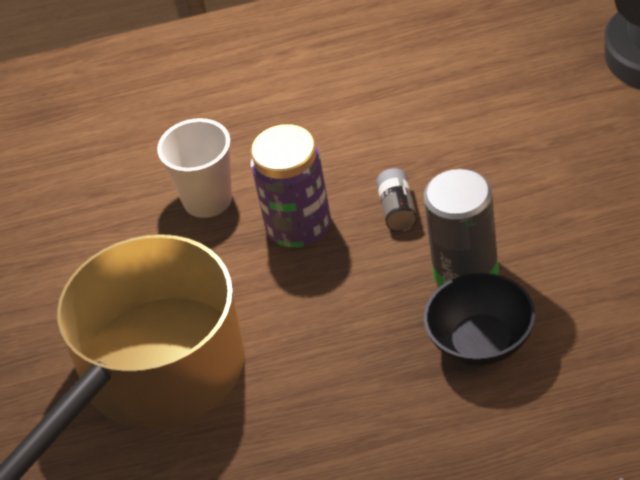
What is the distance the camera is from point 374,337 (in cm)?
177.0

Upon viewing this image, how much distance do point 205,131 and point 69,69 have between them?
282 millimetres

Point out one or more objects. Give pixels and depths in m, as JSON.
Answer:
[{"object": "jar", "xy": [290, 186], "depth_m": 1.790}, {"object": "cup", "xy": [199, 165], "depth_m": 1.926}]

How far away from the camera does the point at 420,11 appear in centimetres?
209.1

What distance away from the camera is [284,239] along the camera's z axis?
1.851 metres

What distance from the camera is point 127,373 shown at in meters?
1.661

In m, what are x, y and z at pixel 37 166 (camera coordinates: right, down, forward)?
(-0.316, -0.082, 1.997)

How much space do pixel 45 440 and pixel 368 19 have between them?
72.7cm

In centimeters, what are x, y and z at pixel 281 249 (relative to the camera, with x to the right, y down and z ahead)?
(-4.0, 1.0, 186.5)

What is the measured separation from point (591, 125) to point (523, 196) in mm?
126

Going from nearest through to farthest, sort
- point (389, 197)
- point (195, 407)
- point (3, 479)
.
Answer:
point (3, 479) < point (195, 407) < point (389, 197)

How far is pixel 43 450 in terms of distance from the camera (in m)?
1.597

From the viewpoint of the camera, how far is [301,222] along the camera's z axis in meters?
1.830

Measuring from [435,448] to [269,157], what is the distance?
34.1 centimetres

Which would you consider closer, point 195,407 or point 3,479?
point 3,479

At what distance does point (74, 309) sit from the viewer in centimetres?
175.9

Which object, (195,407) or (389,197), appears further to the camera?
(389,197)

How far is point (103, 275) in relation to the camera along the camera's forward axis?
1.782m
